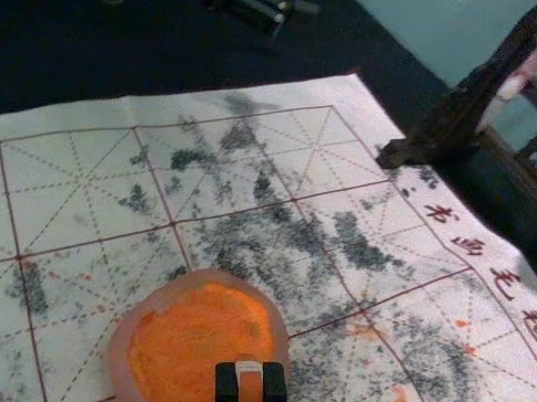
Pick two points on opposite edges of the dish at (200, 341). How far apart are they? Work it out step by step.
Actual size: about 10.1 cm
Opposite edges: (111, 384), (275, 306)
Apparent size = sqrt((275 - 111)^2 + (384 - 306)^2) = 182 px
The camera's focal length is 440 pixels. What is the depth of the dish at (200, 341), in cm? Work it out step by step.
Distance from the camera = focal length * actual size / apparent size = 440 * 10.1 / 182 = 24.4 cm
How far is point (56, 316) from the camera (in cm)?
24.6
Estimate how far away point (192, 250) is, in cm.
29.1
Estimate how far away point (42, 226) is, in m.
0.279
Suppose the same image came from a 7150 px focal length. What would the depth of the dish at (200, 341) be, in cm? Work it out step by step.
Distance from the camera = focal length * actual size / apparent size = 7150 * 10.1 / 182 = 396.8 cm
